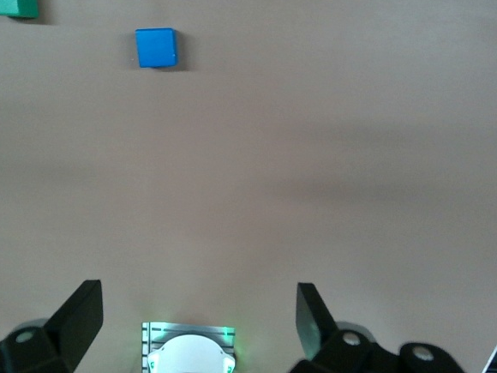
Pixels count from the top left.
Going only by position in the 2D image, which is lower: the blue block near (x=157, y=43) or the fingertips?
the fingertips
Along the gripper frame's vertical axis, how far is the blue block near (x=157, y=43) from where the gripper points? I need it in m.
up 0.197 meters
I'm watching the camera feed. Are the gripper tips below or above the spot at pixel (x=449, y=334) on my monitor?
above
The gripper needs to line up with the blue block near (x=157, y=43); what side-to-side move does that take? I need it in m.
left 0.079 meters
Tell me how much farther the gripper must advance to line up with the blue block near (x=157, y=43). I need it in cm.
31.4 centimeters
